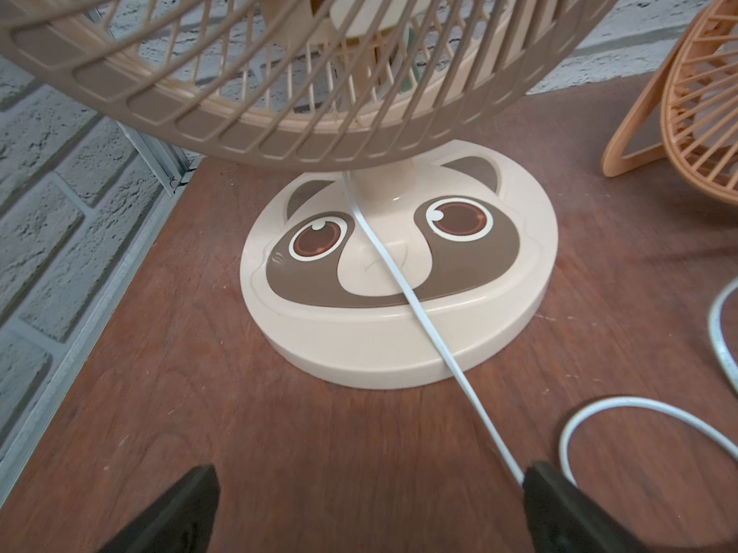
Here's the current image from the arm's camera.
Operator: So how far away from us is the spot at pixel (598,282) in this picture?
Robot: 19.6 centimetres from the camera.
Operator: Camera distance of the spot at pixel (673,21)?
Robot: About 32.7 centimetres from the camera.
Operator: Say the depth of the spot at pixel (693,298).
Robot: Around 17.8 centimetres.
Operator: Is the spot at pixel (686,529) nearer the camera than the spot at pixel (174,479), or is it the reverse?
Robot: The spot at pixel (686,529).
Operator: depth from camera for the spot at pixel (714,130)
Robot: 17.3 centimetres, roughly.
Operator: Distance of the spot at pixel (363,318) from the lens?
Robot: Close to 18.0 centimetres.
